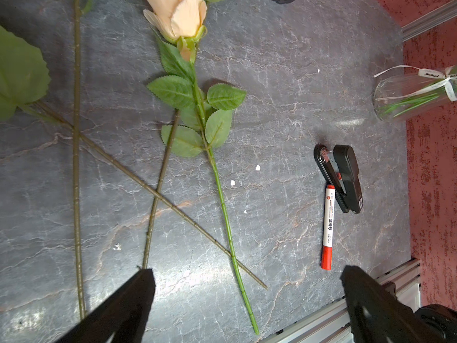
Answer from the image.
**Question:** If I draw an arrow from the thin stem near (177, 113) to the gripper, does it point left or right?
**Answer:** Right.

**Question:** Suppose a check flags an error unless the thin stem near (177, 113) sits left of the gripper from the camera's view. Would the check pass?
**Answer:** Yes.

